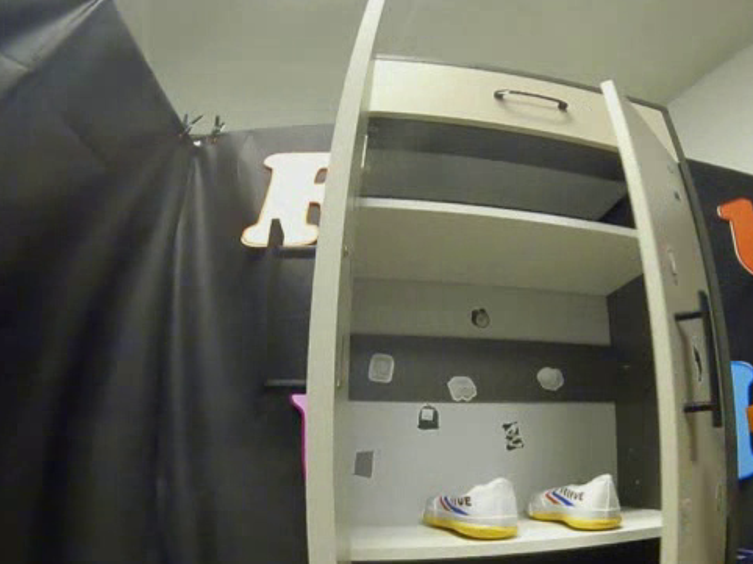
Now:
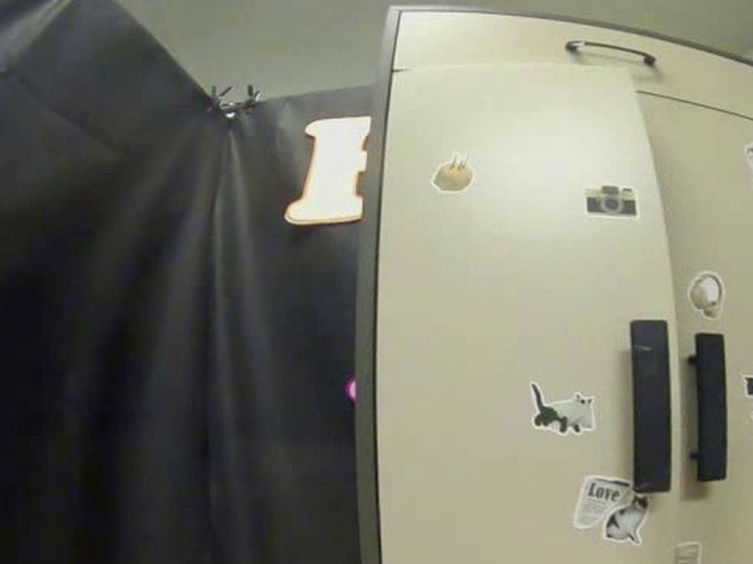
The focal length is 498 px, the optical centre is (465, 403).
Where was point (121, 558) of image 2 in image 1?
[73, 540]
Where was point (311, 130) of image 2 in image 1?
[270, 162]
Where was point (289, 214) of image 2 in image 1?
[245, 238]
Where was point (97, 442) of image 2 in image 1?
[62, 426]
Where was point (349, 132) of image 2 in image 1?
[304, 165]
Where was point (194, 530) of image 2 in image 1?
[140, 525]
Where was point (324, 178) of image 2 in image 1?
[278, 207]
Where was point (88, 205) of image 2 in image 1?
[76, 209]
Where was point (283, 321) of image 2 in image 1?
[233, 334]
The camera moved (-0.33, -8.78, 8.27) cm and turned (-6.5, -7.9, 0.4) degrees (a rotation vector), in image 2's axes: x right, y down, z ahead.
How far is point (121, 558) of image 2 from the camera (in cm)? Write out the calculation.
Match in image 1: (73, 540)
Lens distortion: too large to triangulate
Estimated depth ≈ 56.9 cm
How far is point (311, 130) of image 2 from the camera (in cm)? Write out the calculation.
Match in image 1: (270, 162)
Lens distortion: too large to triangulate
Estimated depth ≈ 88.6 cm
